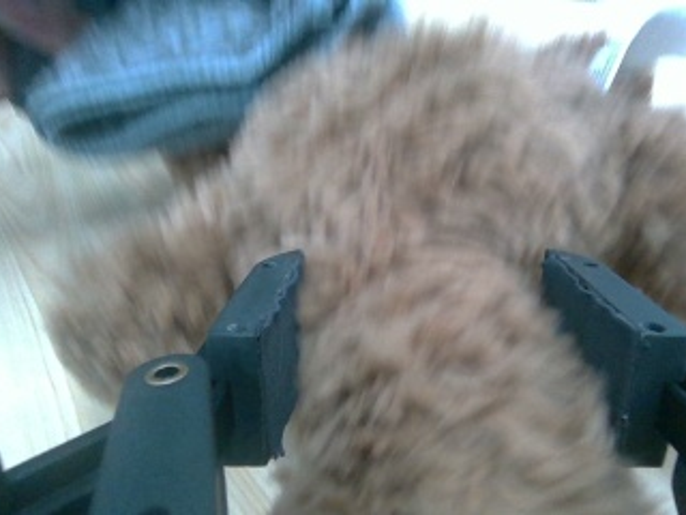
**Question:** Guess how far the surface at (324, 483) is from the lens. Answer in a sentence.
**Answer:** It's 7.9 centimeters away.

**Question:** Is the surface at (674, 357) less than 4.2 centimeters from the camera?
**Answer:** No

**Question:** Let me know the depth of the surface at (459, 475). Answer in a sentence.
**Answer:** It's roughly 7.3 centimeters from the lens.

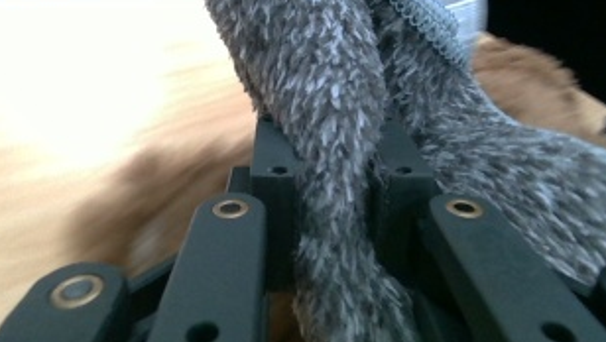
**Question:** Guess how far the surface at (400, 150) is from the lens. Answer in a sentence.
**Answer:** It's 9.1 centimeters away.

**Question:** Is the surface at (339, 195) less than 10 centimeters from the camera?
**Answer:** Yes

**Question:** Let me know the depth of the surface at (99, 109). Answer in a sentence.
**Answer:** It's roughly 28.6 centimeters from the lens.

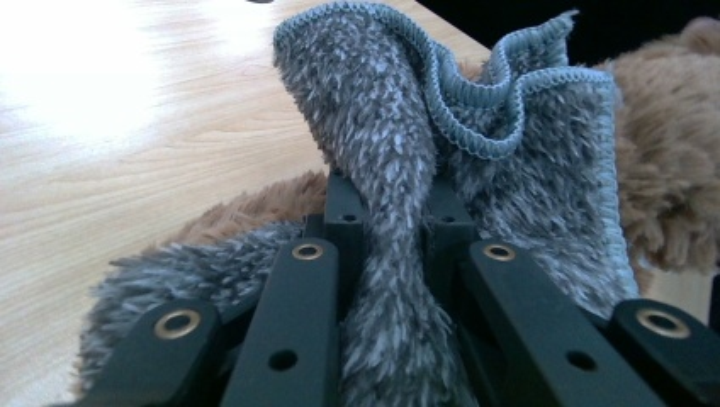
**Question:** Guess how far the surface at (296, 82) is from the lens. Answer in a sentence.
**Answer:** It's 10.4 centimeters away.

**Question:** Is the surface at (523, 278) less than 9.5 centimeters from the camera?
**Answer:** Yes

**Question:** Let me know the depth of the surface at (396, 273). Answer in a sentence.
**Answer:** It's roughly 8.2 centimeters from the lens.

